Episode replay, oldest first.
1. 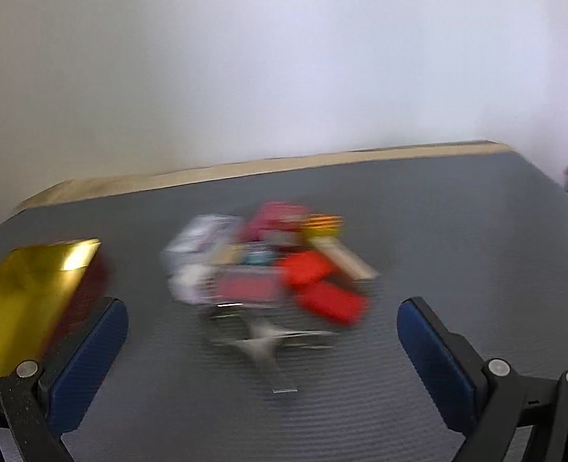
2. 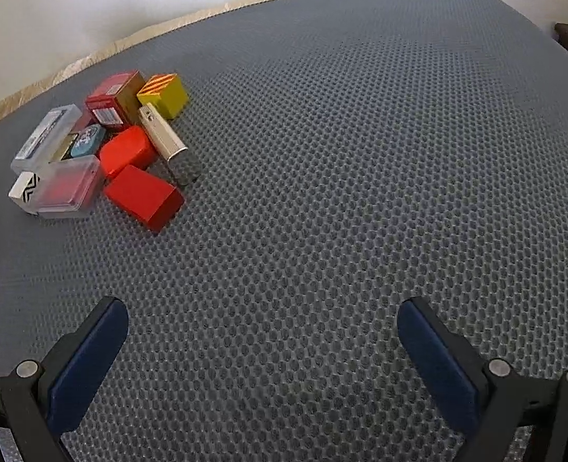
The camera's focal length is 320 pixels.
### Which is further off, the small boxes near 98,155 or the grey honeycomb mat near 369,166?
small boxes

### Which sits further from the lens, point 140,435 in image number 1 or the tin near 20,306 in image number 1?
tin near 20,306 in image number 1

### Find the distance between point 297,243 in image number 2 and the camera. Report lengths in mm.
195

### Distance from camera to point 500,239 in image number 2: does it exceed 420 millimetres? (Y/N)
N

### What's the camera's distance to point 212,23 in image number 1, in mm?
483

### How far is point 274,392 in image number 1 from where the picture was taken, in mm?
262

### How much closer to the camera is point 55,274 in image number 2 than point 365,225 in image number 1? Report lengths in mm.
240

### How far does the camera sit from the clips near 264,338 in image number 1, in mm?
312

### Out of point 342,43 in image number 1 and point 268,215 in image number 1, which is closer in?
point 268,215 in image number 1

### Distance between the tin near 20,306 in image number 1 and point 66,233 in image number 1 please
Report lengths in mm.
206

